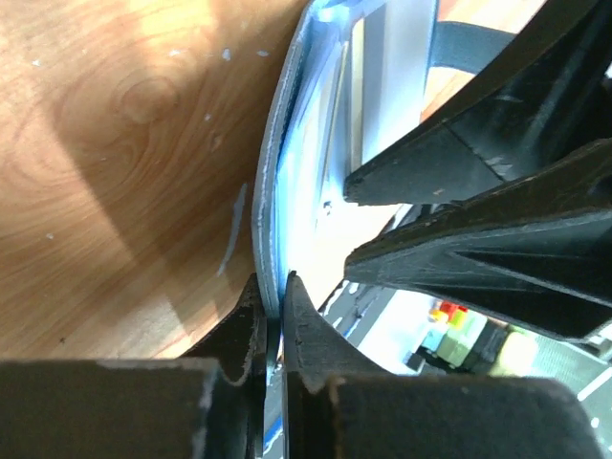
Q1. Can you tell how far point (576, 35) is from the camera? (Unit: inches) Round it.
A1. 5 inches.

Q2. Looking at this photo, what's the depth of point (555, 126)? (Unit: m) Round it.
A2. 0.14 meters.

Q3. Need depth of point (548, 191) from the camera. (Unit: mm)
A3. 108 millimeters.

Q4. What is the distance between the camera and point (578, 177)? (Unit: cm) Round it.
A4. 10 centimeters.

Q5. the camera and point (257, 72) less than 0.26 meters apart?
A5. Yes.

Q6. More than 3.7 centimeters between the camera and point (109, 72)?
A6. Yes.

